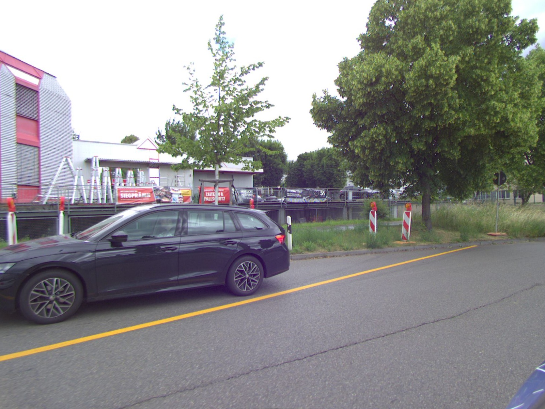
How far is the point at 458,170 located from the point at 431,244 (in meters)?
6.59

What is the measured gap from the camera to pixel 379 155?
44.4 ft

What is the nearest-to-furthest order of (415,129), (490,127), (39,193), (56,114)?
(490,127), (415,129), (39,193), (56,114)

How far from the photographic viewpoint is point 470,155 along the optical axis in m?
15.0

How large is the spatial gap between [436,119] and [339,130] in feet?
12.8

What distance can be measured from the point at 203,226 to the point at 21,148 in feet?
52.3

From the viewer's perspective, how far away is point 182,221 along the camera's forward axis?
5.47 m

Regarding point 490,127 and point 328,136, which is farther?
point 328,136

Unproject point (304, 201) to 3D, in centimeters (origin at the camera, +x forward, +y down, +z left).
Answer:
(2393, -22, -228)

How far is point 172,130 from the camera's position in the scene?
32.6 ft

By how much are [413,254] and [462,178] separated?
7.38 meters

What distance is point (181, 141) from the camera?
9281 mm

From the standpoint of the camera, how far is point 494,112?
431 inches

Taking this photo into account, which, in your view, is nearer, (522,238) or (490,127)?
(490,127)

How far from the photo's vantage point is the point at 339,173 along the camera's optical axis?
64.3 meters

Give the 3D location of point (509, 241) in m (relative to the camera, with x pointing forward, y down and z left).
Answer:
(14.28, 1.51, -10.09)

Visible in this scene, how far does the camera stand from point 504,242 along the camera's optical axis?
45.8 ft

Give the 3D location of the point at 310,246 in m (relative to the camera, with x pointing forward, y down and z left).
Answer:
(9.83, 1.17, -1.12)

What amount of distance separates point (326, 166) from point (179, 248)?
201 ft

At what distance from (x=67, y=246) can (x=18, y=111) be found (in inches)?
639

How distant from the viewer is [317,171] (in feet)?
219

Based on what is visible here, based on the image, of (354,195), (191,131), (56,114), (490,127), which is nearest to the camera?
(191,131)
